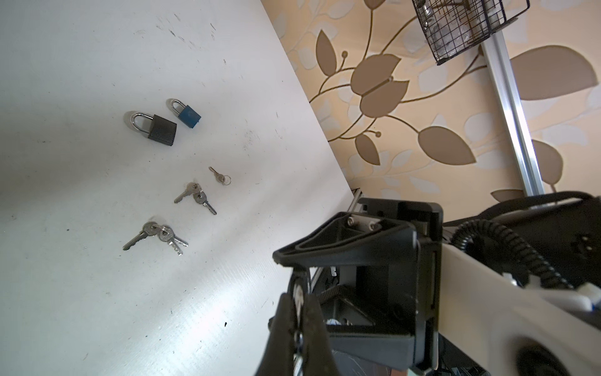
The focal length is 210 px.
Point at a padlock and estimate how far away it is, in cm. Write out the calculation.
Pixel: (161, 133)
Edges: (149, 138), (157, 115)
Size in the image = √((157 − 149)² + (138 − 115)²) = 24 px
Real size ≈ 3.2 cm
Distance from the camera = focal length × real size / size in the image = 210 × 3.2 / 24 = 28.0 cm
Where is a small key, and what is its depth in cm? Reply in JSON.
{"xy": [151, 229], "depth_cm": 25.2}
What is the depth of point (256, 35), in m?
0.510
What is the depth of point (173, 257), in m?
0.264
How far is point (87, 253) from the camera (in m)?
0.209
